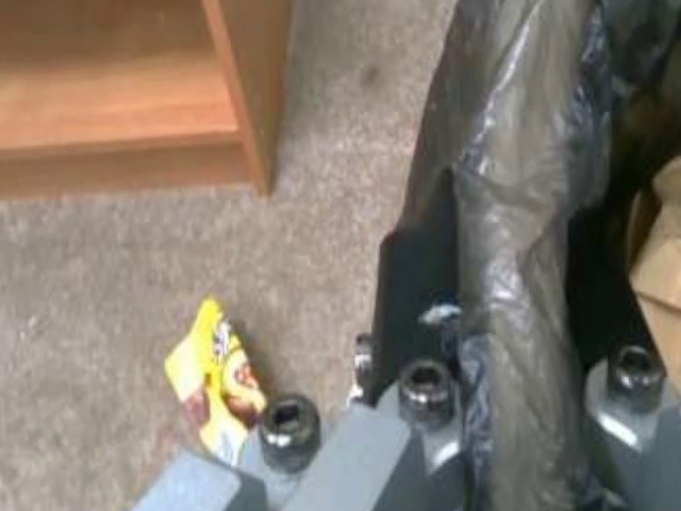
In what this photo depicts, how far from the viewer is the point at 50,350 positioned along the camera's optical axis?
2.005 ft

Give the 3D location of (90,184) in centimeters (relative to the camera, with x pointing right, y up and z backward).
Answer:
(-24.1, 5.2, -67.7)

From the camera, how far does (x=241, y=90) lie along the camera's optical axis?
22.74 inches

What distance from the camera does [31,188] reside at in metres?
0.69

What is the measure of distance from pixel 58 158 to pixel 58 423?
19.3 centimetres

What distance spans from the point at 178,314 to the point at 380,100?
256mm

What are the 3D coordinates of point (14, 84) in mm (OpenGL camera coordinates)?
(-311, 123, -669)

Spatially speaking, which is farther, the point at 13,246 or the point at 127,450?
the point at 13,246

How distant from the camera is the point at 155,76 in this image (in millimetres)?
650

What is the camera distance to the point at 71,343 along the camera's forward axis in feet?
2.00

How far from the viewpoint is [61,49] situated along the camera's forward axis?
2.248 feet

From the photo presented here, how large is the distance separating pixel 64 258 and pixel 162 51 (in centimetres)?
17.3

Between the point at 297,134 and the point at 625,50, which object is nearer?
the point at 625,50

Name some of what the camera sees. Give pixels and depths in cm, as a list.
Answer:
- yellow wrapper (217, 381): 53.1 cm

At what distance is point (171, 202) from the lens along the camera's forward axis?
667mm

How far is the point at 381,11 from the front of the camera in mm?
754

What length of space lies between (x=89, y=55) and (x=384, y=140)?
11.63 inches
